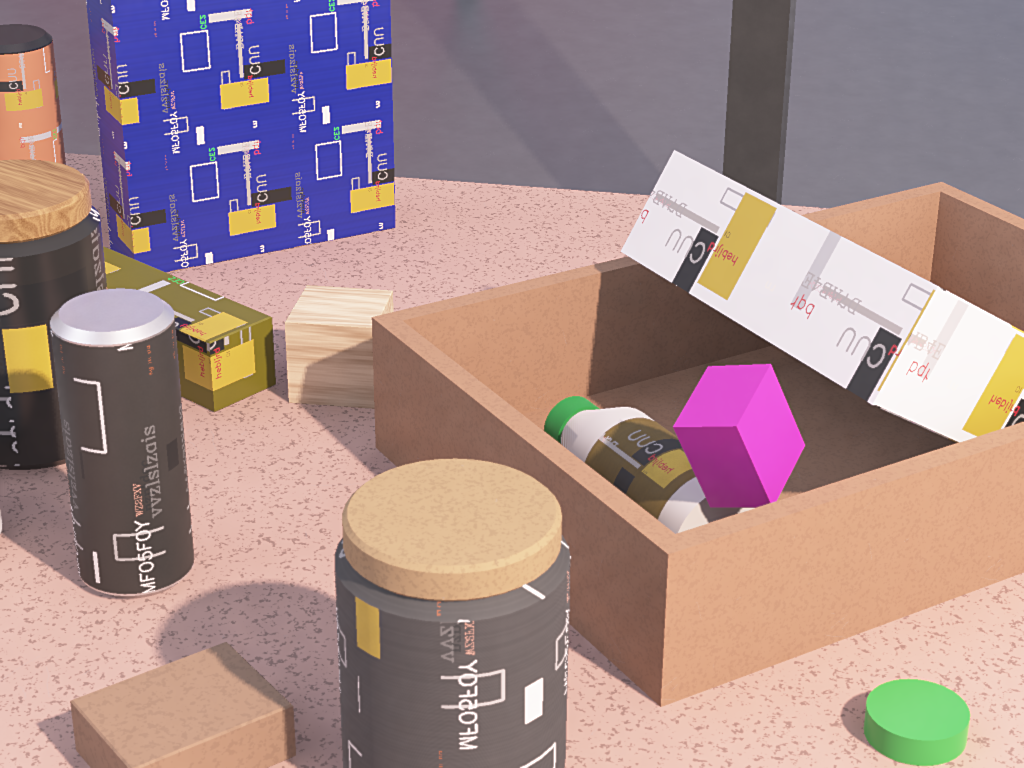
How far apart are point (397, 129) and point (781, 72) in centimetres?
122.3

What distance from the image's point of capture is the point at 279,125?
3.914ft

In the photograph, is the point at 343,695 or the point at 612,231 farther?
the point at 612,231

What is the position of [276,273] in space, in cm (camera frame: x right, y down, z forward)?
(-14.8, -6.9, 119.7)

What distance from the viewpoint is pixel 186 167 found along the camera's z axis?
46.23 inches

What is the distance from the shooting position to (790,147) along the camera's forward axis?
137.24 inches

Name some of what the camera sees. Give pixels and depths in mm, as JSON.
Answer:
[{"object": "jar", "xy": [453, 619], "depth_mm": 677}, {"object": "box", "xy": [187, 717], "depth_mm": 747}]

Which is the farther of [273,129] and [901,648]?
[273,129]

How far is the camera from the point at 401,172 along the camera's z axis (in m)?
3.360

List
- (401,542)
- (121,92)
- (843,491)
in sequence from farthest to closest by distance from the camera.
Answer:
(121,92), (843,491), (401,542)

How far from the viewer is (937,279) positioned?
1143 mm

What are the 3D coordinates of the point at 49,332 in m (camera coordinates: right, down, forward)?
(-0.227, -0.025, 0.939)

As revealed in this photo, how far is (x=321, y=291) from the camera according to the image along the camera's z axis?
1.054m

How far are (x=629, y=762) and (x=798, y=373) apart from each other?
1.185 ft

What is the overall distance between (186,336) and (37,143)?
0.252 meters

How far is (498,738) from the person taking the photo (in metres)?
0.705

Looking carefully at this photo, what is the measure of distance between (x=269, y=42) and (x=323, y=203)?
0.115 meters

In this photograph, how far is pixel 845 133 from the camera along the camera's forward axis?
3.555 metres
